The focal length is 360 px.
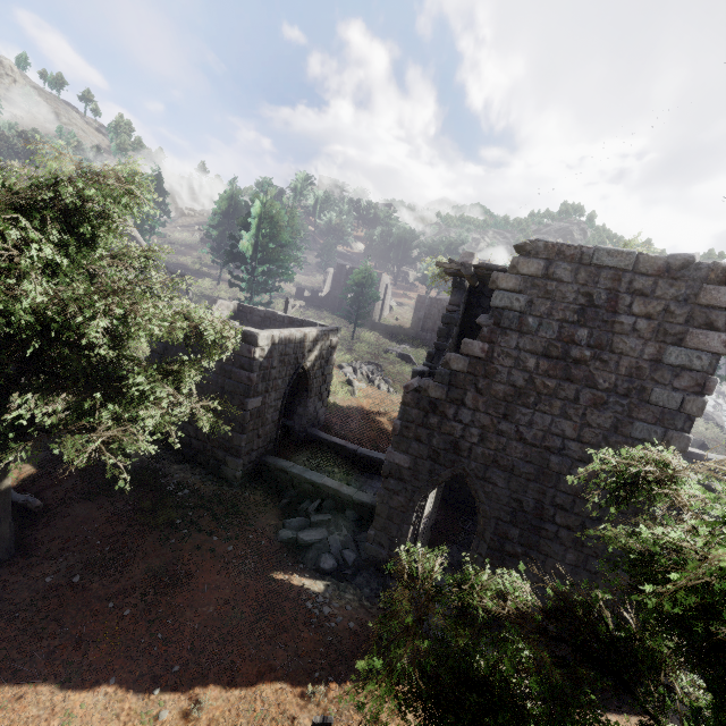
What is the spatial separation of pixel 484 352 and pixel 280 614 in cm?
761

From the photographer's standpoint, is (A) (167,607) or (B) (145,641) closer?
(B) (145,641)

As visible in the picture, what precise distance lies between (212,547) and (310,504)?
3334 mm

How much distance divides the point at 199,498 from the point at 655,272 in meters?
12.7

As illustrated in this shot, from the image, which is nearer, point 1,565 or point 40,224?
point 40,224

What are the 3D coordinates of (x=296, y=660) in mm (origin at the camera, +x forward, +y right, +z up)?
(7340, -1342, -6021)

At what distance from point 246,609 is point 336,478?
19.8 ft

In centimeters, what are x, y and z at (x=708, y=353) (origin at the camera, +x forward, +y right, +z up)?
(710, 675, 19)

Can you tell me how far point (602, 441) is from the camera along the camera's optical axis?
7.96m

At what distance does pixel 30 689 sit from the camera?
591 cm

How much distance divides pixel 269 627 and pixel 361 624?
2144 mm

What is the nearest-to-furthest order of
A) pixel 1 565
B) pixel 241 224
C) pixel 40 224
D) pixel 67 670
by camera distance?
pixel 40 224 → pixel 67 670 → pixel 1 565 → pixel 241 224

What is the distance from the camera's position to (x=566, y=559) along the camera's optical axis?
8.51m

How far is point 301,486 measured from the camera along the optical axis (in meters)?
12.4

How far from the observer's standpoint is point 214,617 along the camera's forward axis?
25.4 feet

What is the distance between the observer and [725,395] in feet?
226

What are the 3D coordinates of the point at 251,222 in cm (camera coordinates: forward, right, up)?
(2698, -831, 1041)

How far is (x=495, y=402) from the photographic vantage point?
28.5ft

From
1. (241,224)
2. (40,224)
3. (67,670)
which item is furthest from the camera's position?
(241,224)

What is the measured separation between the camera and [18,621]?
6.74 meters

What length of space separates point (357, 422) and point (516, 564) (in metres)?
11.2

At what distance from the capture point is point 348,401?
70.8 ft

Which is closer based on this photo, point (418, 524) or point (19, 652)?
point (19, 652)
